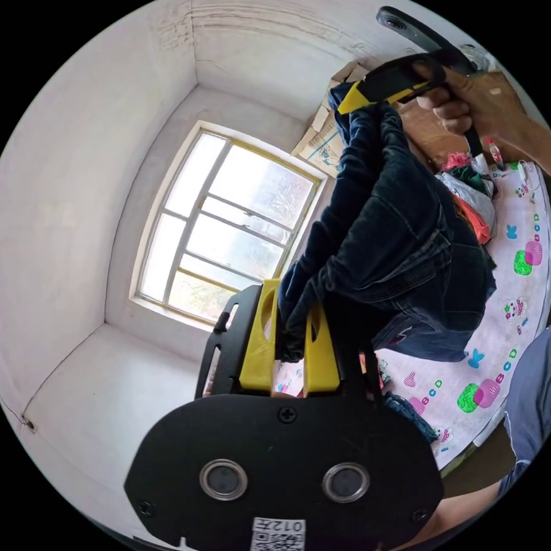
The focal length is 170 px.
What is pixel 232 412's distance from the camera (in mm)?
45

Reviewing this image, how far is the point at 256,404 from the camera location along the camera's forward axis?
0.048 metres

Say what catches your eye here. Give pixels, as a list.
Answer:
- patterned bed sheet [514,328]

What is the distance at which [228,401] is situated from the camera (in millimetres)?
48

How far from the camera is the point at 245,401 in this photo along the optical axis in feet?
0.160

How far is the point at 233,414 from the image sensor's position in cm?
4.5
